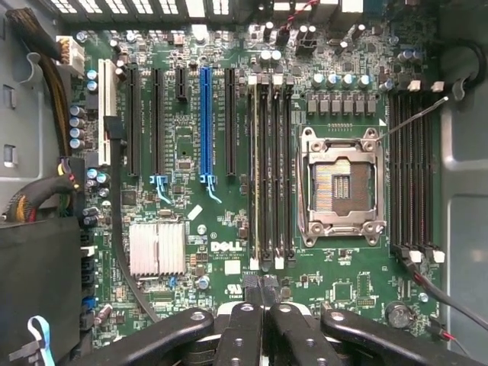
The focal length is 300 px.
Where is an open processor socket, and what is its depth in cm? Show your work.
Location: (338, 186)
Opposite edges: (339, 138), (342, 235)
Size in pixels = √((342 − 339)² + (235 − 138)²) = 97 px
Actual size ≈ 8.4 cm
Distance = focal length × actual size / size in pixels = 300 × 8.4 / 97 = 26.0 cm
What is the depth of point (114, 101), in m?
0.250
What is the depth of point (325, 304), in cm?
26.0
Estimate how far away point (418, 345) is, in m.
0.085
